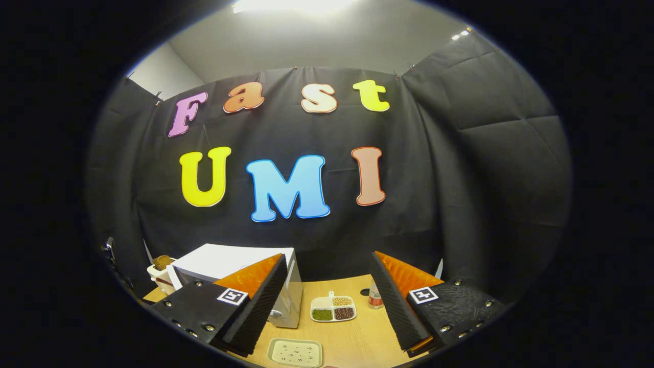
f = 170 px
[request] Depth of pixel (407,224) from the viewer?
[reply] 28.6 inches
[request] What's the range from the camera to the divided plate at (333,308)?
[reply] 17.0 inches
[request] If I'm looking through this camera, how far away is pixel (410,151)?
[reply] 28.6 inches
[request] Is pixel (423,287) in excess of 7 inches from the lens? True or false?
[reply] false
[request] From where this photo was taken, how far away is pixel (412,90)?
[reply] 27.4 inches
